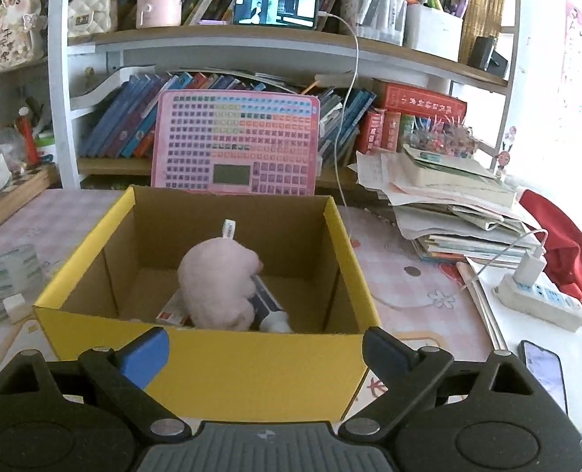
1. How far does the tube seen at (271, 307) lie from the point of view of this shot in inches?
12.8 inches.
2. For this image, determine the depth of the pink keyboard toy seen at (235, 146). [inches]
23.7 inches.
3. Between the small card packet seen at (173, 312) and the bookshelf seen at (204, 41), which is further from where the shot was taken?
The bookshelf.
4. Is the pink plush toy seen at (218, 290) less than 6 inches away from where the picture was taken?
No.
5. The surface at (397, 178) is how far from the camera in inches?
21.5 inches.
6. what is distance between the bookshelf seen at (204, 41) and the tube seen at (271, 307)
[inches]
22.7 inches.
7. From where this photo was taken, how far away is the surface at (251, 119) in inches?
23.6 inches.
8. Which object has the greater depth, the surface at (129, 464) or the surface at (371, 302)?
The surface at (371, 302).
